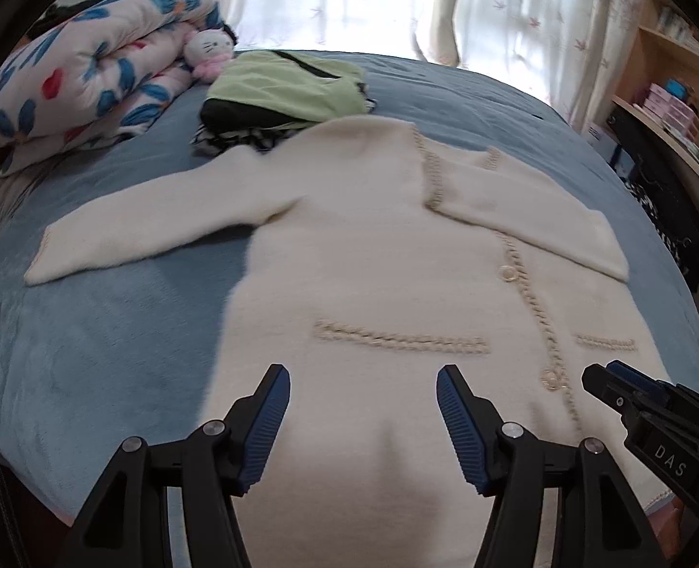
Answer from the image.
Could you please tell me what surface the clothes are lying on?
The clothes are lying on a bed with a blue cover.

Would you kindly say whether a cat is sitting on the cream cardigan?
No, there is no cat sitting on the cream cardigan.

Tell me how far it is between the cream cardigan at pixel [385, 278] and the folded green garment at pixel [284, 87]. Use m.
0.386 metres.

Which is more close to camera, the folded green garment at pixel [284, 87] or the cream cardigan at pixel [385, 278]?
The cream cardigan.

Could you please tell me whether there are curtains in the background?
Yes, there are light-coloured curtains in the background.

